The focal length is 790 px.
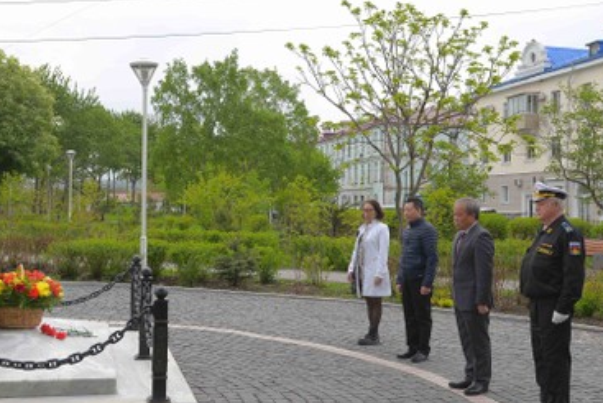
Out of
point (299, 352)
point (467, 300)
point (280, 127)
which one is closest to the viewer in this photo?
point (467, 300)

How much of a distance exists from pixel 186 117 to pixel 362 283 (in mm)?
46458

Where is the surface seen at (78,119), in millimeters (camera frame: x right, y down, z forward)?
(-15847, -5831, 56818)

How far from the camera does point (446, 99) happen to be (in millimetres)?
21455

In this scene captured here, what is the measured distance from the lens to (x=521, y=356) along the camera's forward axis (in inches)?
368

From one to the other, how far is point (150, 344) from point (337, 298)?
7552 millimetres

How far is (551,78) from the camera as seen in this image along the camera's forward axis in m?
47.5

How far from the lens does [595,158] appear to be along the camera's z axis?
32.8 meters

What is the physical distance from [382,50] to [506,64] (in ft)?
11.4

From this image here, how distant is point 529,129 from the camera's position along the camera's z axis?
47.4 meters

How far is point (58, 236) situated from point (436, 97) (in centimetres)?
1059

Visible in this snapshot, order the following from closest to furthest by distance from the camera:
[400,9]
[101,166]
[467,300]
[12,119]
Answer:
[467,300] < [400,9] < [12,119] < [101,166]

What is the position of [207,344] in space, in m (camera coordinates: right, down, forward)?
(-1.15, 1.76, 9.77)

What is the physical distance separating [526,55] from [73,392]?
50.7 meters

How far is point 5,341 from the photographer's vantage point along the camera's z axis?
23.1 ft

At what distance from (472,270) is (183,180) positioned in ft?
158

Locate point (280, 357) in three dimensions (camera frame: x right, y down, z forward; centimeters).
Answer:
(-24, 178, 901)

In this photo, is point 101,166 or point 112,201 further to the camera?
point 101,166

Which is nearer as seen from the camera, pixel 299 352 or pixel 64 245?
pixel 299 352

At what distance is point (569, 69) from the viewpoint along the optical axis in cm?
4560

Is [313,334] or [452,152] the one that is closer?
[313,334]

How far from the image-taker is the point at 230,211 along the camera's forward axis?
23.0 metres

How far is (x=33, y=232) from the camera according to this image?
1951 centimetres
